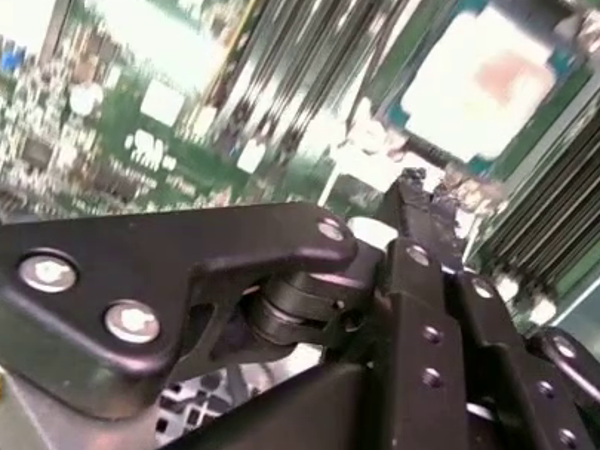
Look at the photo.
Find the distance between the cpu @ column 480, row 76 and the camera. Report lengths in metres.
0.201 meters.
For this image, determine the depth of the point at column 354, row 114. Report lengths in metres.
0.219 meters.
Between the point at column 60, row 126 and the point at column 391, row 283, what's closest to the camera?
The point at column 391, row 283.
Depth estimate for the point at column 27, row 250, please. Report lengths in metres.
0.074 meters.
